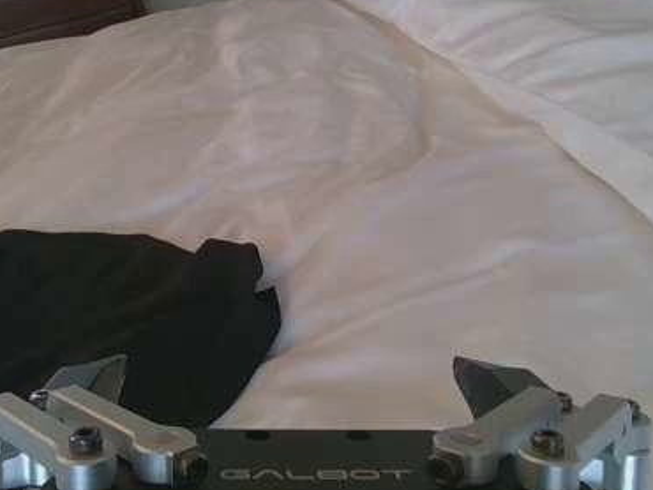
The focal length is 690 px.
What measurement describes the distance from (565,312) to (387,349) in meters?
0.097

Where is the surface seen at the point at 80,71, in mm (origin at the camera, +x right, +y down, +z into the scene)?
(-424, -300, 1144)

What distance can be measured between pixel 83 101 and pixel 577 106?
72.1 cm

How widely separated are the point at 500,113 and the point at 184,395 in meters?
0.421

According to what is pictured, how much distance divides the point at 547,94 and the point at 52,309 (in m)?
0.410

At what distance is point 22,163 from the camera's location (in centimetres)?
77.6

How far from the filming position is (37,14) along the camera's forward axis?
2877 mm

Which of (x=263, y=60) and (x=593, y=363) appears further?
(x=263, y=60)

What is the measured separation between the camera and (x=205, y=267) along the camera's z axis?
0.487 m

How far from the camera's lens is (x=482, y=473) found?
0.127 metres

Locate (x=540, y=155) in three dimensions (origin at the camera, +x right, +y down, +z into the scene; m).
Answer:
(0.166, -0.070, 0.553)

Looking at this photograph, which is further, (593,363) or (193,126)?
(193,126)

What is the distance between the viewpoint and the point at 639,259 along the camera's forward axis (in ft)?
1.359

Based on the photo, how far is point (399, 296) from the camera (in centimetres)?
42.7

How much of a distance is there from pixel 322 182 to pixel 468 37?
26.9cm

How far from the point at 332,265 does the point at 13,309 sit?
0.240 meters

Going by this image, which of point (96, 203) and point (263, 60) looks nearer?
point (96, 203)

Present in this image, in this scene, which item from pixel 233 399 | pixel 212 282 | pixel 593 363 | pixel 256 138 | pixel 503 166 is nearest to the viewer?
pixel 593 363

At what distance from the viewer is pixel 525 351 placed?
1.205 ft

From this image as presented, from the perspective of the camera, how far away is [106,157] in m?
0.730

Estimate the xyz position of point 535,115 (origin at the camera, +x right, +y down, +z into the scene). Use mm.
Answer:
(171, -107, 583)

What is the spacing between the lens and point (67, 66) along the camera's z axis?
1.215 meters

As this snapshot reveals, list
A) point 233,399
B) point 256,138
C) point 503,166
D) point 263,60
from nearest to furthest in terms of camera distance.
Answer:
point 233,399 < point 503,166 < point 256,138 < point 263,60
